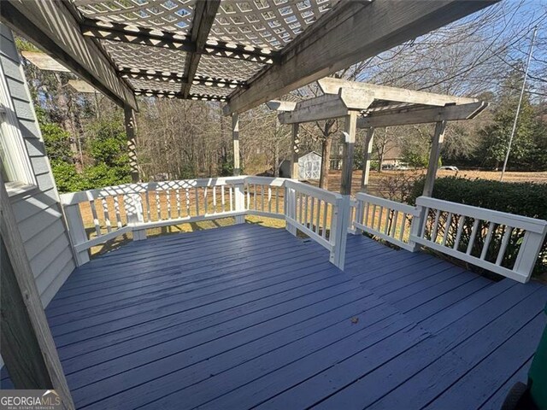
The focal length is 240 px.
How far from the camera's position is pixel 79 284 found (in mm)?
2441

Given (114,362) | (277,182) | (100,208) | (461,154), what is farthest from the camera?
(461,154)

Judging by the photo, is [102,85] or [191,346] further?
[102,85]

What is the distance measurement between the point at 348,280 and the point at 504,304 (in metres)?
1.35

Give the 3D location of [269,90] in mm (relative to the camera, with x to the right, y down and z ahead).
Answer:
(-45, -1345, 2863)

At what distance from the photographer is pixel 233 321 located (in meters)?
1.96

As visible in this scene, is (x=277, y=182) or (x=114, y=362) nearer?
(x=114, y=362)

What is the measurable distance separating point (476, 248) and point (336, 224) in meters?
2.12

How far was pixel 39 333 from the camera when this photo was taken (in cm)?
80

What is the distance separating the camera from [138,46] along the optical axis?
2.37m

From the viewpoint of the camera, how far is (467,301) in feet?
7.45

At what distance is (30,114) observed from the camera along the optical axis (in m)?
2.16

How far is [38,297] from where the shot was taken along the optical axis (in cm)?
82

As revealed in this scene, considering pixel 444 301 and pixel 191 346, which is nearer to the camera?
pixel 191 346

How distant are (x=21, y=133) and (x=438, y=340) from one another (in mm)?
3669

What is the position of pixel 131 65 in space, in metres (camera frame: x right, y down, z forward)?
(-1.77, -1.74, 3.02)

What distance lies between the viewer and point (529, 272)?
7.97 ft

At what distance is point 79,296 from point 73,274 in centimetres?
54

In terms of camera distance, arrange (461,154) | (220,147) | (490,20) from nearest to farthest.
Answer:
(490,20) < (220,147) < (461,154)

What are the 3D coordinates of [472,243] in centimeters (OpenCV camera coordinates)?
(224, 43, 273)

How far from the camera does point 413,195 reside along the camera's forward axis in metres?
4.24

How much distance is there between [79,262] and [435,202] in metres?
4.34

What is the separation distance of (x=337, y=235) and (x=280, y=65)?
6.36 ft
